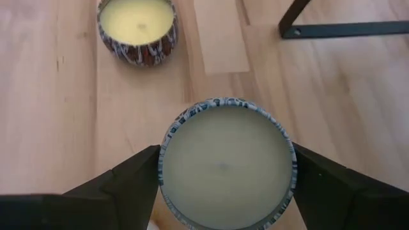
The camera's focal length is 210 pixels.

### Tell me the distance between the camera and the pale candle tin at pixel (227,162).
92 millimetres

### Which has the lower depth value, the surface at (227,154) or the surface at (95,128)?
the surface at (227,154)

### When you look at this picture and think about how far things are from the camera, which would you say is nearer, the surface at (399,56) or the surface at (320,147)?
the surface at (320,147)

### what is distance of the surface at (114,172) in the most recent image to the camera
70 millimetres

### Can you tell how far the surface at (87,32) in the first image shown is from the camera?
186 millimetres

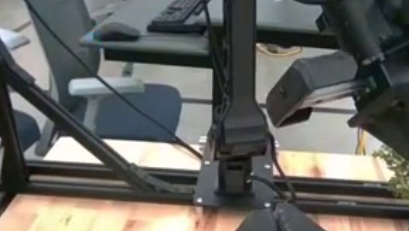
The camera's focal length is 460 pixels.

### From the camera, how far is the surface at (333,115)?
2791 millimetres

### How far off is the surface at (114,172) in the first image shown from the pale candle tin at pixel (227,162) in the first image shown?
46 millimetres

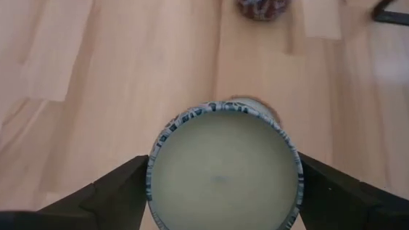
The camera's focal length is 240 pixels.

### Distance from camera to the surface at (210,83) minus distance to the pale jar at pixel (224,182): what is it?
141 millimetres

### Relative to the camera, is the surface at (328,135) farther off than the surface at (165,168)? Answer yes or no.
yes

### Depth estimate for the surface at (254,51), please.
249 millimetres

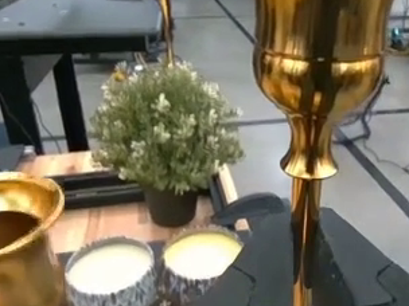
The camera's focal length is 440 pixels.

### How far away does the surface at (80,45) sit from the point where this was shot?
1078 millimetres

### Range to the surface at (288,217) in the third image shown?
88 millimetres

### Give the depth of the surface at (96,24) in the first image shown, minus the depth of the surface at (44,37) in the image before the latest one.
-43 millimetres

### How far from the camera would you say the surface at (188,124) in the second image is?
2663 millimetres

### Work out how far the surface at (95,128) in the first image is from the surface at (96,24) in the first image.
98 millimetres

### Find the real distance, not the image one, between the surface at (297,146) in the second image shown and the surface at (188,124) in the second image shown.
639 millimetres

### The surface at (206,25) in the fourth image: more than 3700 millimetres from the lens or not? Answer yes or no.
yes

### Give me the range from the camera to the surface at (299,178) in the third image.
89 millimetres

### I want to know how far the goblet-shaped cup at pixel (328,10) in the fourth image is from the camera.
80 millimetres

